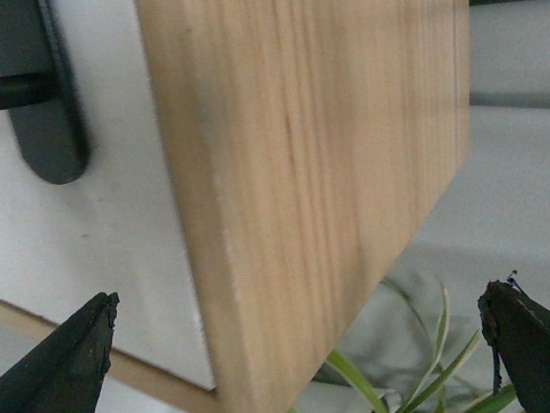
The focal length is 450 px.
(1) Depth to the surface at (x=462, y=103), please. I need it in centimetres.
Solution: Depth: 27.7cm.
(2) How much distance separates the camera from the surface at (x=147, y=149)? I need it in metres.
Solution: Estimated at 0.086m.
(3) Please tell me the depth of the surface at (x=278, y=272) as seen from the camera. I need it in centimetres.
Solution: Somewhere near 10.6cm.
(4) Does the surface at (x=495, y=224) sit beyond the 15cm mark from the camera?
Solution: Yes.
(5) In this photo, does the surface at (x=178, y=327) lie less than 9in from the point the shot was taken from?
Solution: Yes.
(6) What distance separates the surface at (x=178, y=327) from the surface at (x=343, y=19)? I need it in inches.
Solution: Roughly 3.6in.
